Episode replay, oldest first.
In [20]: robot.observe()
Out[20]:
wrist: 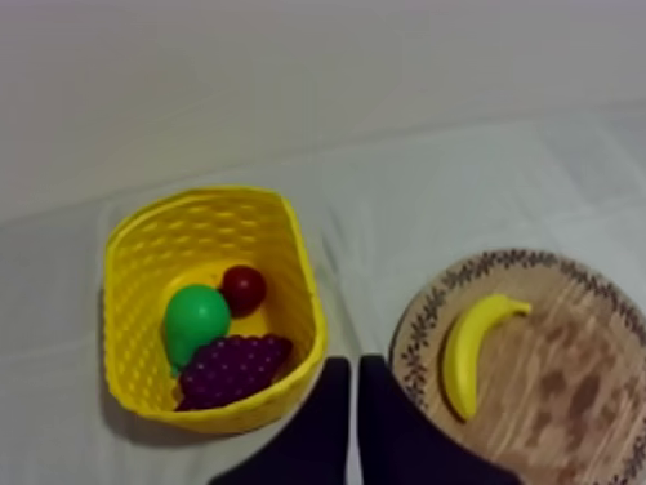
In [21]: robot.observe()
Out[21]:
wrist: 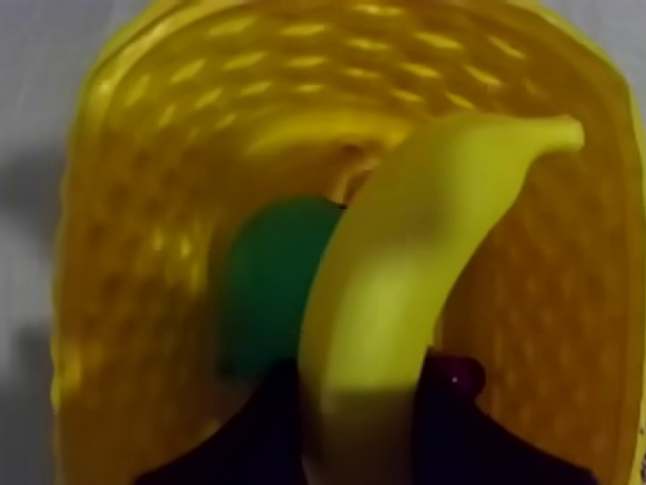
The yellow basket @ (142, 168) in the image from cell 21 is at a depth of 181 mm.
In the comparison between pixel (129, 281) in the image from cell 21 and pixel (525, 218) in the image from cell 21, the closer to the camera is pixel (129, 281) in the image from cell 21.
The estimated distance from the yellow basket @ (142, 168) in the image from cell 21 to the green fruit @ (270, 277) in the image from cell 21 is 67 mm.
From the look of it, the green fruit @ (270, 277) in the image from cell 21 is 200 mm from the camera.
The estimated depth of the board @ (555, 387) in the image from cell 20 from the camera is 460 mm.
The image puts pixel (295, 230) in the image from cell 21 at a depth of 203 mm.
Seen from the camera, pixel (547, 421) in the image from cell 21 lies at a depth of 178 mm.
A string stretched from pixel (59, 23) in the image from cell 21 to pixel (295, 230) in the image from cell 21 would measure 232 mm.
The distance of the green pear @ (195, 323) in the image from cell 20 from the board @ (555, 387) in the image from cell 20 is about 373 mm.
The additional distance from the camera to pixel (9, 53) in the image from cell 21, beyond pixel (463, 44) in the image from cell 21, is 79 mm.
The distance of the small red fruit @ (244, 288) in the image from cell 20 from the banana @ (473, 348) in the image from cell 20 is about 249 mm.
